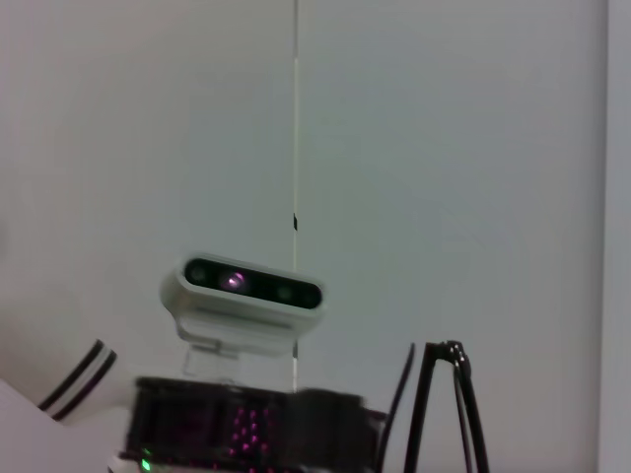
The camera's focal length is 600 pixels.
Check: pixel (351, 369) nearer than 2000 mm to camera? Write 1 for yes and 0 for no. 1
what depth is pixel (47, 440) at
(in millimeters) Approximately 698 mm
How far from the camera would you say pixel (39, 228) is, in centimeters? Approximately 69.2 cm
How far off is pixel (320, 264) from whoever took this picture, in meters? Approximately 0.713 m
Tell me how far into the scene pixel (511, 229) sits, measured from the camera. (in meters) Approximately 0.704 m
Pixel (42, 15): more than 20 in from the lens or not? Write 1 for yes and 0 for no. 1
